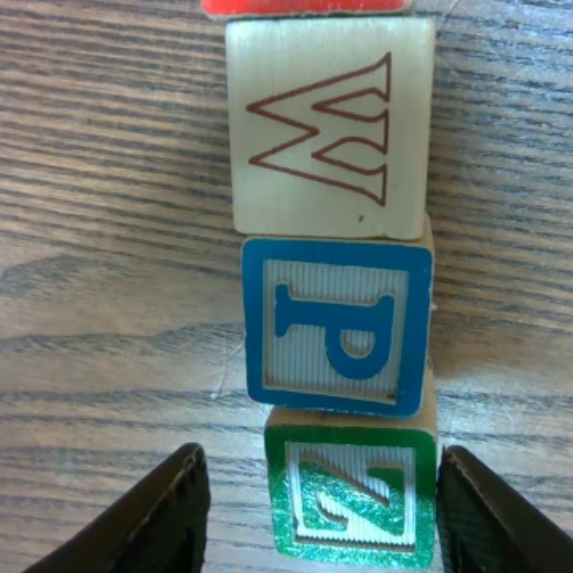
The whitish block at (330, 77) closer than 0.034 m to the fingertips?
nope

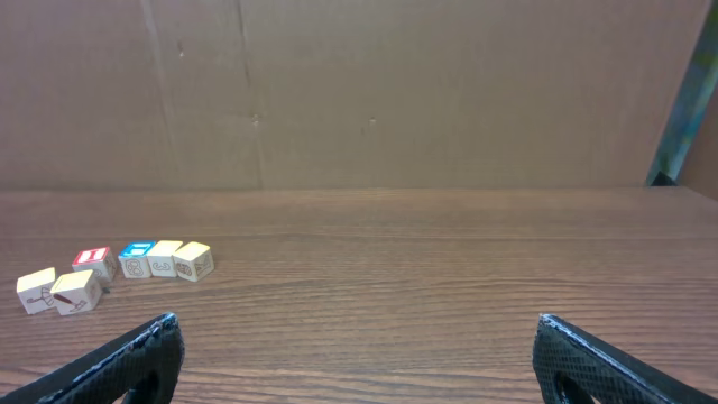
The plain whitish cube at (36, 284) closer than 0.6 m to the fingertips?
yep

